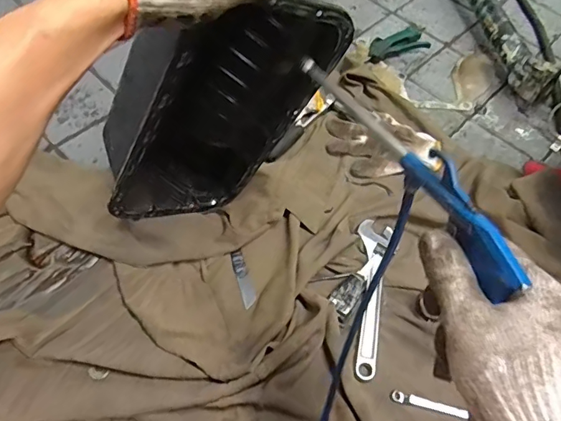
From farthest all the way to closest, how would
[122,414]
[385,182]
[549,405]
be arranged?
[385,182], [122,414], [549,405]

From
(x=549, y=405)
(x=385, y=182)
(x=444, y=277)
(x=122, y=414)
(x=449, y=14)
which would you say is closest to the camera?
(x=549, y=405)

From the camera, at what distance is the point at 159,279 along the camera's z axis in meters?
0.678

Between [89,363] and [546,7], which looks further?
[546,7]

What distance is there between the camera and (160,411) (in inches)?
22.90

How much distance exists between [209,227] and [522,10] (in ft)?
2.764

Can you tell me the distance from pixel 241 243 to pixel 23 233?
1.112 feet

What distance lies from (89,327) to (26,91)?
1.390 feet

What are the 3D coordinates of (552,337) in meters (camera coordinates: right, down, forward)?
(0.155, 0.072, 0.263)

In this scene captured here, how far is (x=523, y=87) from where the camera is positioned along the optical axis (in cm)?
87.1

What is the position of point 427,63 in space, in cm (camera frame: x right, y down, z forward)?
(30.1, -30.1, 94.1)

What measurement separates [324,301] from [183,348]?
0.203 meters

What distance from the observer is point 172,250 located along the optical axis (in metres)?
0.693

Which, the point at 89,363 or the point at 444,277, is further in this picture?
the point at 89,363

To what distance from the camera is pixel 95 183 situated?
76.8 centimetres

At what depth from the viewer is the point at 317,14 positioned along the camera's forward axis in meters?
0.460

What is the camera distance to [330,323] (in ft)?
2.102

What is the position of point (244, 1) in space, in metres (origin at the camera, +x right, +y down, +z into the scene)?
(-0.031, -0.177, 0.388)

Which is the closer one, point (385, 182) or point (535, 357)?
point (535, 357)

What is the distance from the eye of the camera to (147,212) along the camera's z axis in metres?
0.685

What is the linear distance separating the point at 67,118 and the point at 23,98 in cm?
59.3

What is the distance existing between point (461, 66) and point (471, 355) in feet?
2.634

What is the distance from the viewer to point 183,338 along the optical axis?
2.076ft
